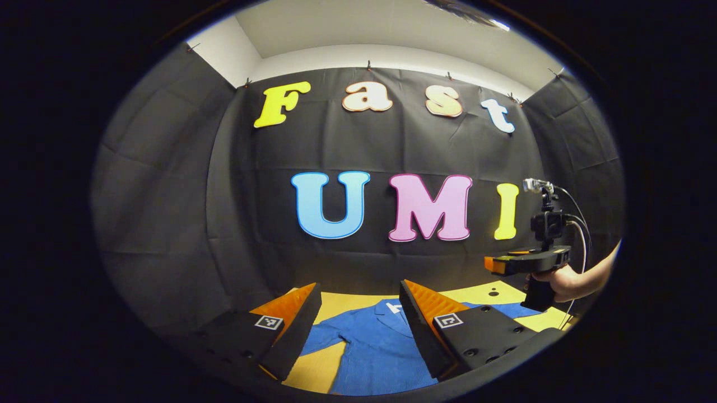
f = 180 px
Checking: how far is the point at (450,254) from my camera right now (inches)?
It's roughly 26.3 inches from the lens.
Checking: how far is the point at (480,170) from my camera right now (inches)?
It's roughly 24.2 inches from the lens.
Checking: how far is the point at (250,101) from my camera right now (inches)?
It's roughly 27.9 inches from the lens.
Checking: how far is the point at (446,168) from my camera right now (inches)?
It's roughly 25.1 inches from the lens.
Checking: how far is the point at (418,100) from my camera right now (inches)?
It's roughly 24.6 inches from the lens.
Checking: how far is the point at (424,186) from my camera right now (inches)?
It's roughly 25.6 inches from the lens.
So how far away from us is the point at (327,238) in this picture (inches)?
That's 27.8 inches.
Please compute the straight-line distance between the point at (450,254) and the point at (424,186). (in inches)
Estimated: 13.7 inches.
